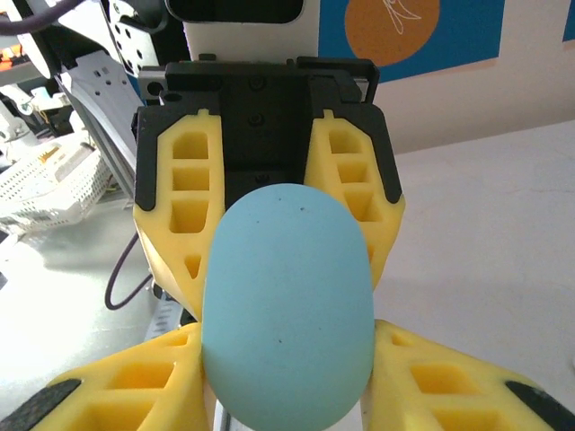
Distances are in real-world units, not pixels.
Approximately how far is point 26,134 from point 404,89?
1160 millimetres

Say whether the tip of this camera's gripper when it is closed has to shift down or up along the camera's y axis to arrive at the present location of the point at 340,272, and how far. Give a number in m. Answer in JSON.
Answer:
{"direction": "up", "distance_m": 0.020}

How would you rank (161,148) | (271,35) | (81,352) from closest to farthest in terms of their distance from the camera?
1. (161,148)
2. (271,35)
3. (81,352)

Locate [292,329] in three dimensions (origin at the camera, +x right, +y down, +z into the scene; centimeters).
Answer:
(0.1, 2.5, 7.8)

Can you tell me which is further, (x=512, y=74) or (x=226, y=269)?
(x=512, y=74)

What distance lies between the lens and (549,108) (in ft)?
2.303

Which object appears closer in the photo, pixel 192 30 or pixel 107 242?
pixel 192 30

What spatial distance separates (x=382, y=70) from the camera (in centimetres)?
66.2

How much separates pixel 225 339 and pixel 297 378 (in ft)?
0.059

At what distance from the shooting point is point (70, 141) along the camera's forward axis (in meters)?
0.906

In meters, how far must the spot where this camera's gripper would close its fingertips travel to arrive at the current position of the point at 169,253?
0.041

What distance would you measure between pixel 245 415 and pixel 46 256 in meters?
0.788

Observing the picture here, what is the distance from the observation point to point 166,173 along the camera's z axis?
0.348 ft

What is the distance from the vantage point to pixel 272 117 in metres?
0.143

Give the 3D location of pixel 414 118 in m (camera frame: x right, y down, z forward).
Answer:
(0.263, -0.199, 0.717)

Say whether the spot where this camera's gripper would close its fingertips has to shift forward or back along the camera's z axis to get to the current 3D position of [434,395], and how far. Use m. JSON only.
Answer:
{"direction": "back", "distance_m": 0.035}

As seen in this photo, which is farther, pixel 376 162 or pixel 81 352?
pixel 81 352

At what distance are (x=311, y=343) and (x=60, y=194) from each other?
809mm

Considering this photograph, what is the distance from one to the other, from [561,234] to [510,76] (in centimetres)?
36.9

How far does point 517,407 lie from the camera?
0.183ft

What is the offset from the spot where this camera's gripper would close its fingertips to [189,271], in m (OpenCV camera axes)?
(-0.028, -0.018, 0.004)

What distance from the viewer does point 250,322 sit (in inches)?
3.08

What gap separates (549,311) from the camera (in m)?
0.374

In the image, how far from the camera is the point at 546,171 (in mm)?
556

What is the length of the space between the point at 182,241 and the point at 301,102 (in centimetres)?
7.5

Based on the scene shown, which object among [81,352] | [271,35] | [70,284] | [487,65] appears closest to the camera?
[271,35]

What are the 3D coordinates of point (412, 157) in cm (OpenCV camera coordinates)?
(24.5, -11.2, 67.8)
